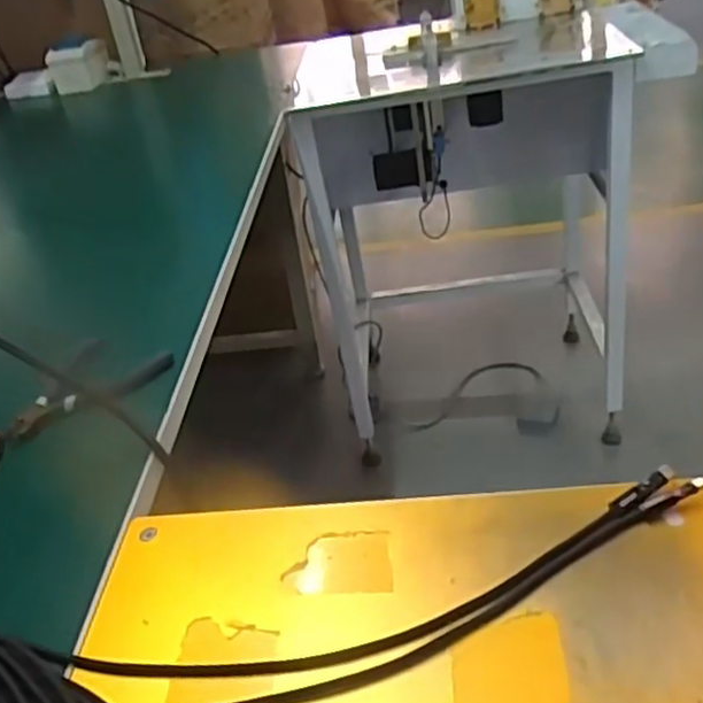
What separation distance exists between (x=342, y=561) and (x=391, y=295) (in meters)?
1.406

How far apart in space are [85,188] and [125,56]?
26.4 centimetres

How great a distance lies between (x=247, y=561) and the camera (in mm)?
410

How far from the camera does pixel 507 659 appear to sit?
34.0 cm

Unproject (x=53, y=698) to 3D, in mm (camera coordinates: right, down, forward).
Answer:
(-135, 158, 344)

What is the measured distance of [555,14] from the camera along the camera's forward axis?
1.297 m

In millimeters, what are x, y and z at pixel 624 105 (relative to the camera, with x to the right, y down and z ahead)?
(408, -368, 1130)

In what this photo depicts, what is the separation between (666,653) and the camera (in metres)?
0.334

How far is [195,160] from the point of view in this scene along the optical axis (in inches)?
62.58

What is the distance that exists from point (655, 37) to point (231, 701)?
49.10 inches

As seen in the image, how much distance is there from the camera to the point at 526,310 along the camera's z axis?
5.749 feet

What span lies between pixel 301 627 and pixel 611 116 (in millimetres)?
1011

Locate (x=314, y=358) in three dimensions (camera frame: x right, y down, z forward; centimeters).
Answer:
(-8.8, 1.8, 179.0)

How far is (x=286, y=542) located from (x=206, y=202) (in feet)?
4.291

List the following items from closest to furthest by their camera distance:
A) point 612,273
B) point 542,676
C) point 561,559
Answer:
point 542,676, point 561,559, point 612,273

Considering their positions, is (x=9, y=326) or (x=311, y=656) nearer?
(x=311, y=656)

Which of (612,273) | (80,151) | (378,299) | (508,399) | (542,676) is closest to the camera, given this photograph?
(542,676)

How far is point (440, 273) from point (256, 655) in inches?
96.32

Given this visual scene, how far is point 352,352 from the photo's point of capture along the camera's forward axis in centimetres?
142.0

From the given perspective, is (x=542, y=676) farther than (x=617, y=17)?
No

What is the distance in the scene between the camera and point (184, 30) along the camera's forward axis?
1.499 metres

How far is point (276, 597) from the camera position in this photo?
390 millimetres

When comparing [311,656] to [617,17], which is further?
[617,17]
